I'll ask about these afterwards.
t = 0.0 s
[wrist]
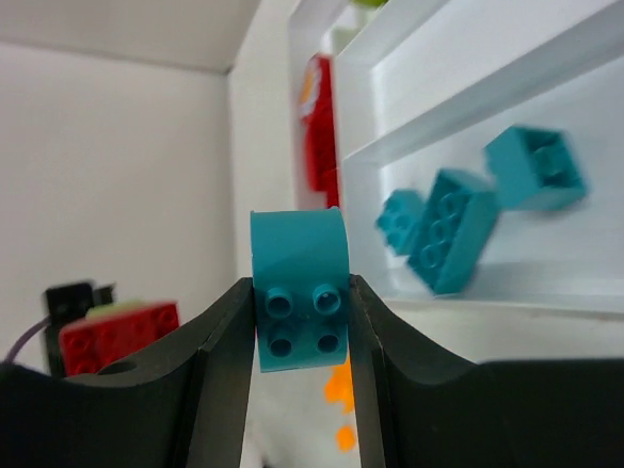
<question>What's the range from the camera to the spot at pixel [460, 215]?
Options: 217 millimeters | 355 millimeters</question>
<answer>217 millimeters</answer>
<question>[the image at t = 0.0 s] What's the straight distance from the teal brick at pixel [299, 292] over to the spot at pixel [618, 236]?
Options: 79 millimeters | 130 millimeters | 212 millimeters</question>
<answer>130 millimeters</answer>
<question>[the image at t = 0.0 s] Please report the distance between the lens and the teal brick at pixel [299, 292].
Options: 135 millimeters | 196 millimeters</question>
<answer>135 millimeters</answer>
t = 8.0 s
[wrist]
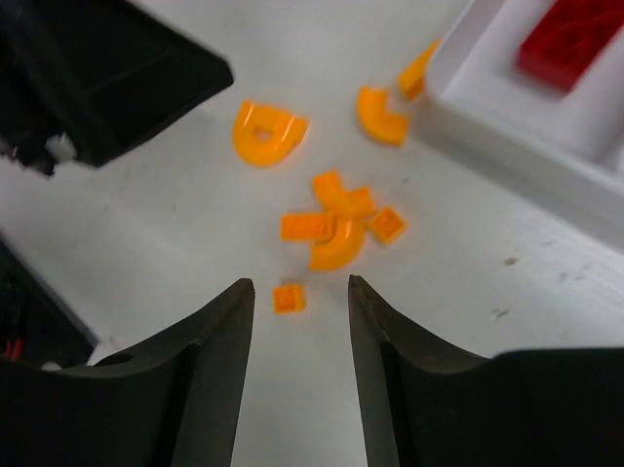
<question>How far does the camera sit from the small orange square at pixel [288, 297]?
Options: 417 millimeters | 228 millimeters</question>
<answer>228 millimeters</answer>
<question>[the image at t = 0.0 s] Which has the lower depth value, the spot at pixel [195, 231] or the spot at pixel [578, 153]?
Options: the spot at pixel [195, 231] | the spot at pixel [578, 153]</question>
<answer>the spot at pixel [578, 153]</answer>
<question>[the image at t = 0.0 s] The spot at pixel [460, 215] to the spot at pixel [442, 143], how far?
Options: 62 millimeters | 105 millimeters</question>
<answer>62 millimeters</answer>
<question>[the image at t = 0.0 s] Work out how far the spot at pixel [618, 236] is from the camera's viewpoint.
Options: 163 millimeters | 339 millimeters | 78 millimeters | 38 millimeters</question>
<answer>163 millimeters</answer>
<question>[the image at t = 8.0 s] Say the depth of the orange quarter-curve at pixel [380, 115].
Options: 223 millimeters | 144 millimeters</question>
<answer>223 millimeters</answer>
